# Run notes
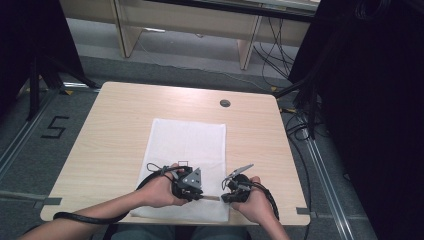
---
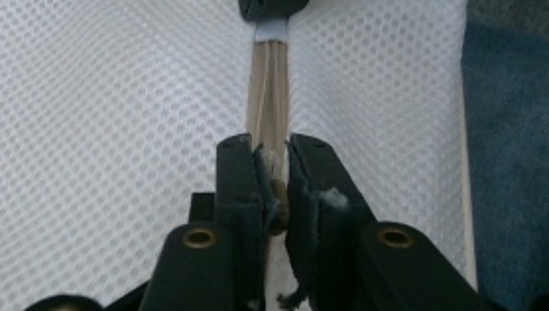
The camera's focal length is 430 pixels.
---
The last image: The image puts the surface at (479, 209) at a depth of 220 mm.
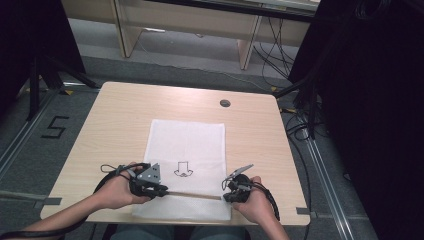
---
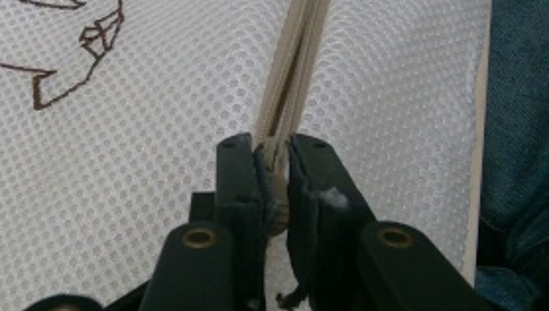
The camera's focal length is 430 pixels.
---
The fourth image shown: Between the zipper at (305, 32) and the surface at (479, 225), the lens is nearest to the zipper at (305, 32).
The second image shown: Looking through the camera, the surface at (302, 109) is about 141 mm away.
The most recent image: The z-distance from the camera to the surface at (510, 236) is 276 mm.
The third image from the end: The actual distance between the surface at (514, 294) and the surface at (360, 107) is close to 147 mm.
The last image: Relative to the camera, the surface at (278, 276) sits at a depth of 105 mm.
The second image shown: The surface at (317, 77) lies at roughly 147 mm from the camera.
